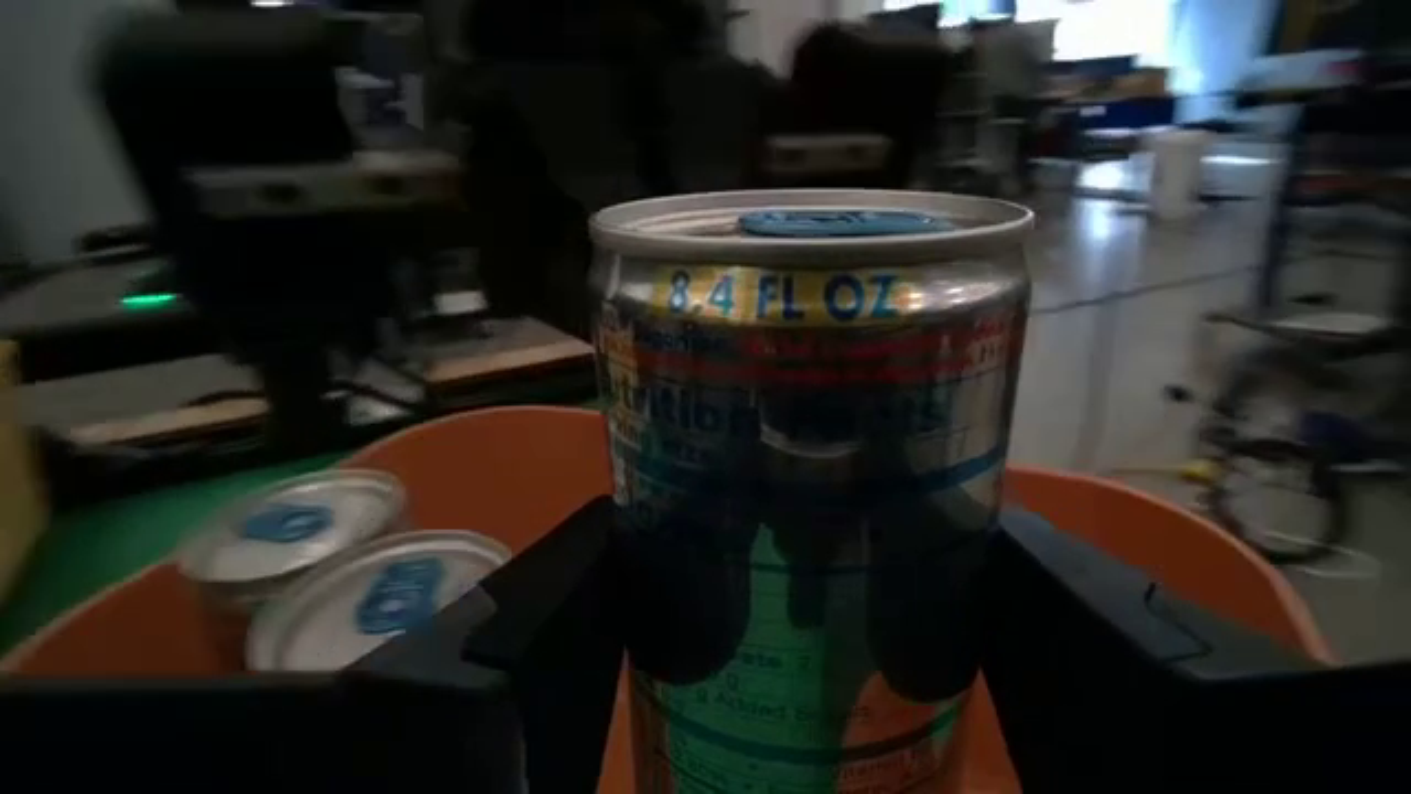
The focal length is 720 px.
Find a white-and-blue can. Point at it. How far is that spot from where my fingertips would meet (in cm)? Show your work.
Where the fingertips would meet: pixel (780, 520), depth ≈ 10.9 cm
White-and-blue can: pixel (805, 477), depth ≈ 7.2 cm
Forward = object depth − fingertip depth = 7.2 − 10.9 = -3.7 cm
Right of the fingertips ≈ -0.1 cm
Down from the fingertips ≈ -1.1 cm
Straight-line distance = √(forward² + right² + down²) = √((-3.7)² + (-0.1)² + (-1.1)²) = 3.9 cm
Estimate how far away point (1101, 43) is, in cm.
428.0
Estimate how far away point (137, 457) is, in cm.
51.1
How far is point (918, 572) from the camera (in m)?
0.077
